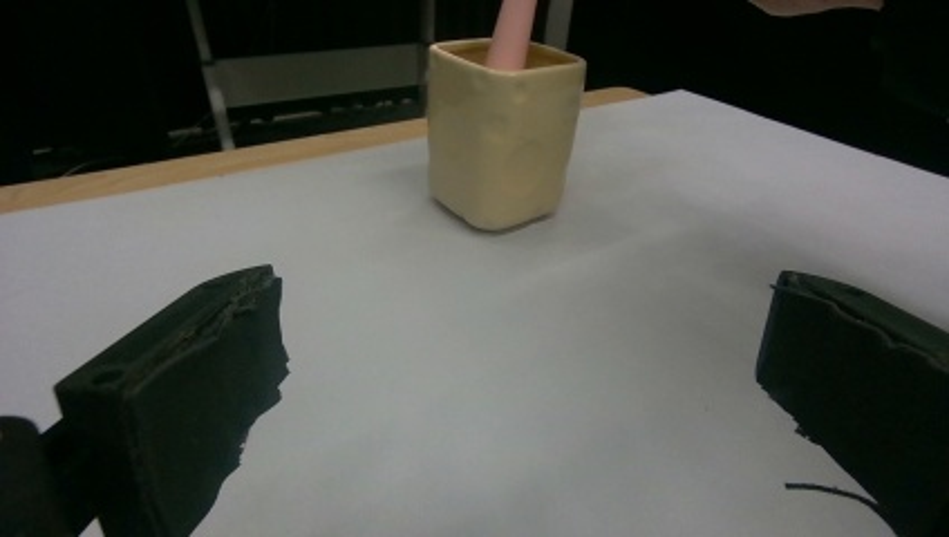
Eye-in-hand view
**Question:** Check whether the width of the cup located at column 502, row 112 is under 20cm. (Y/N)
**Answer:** Y.

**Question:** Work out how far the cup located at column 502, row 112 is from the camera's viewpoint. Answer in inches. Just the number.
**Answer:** 11.3

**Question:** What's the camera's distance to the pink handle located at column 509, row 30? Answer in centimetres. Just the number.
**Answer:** 30.1

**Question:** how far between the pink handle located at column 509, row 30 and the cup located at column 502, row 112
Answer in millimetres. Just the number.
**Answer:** 58

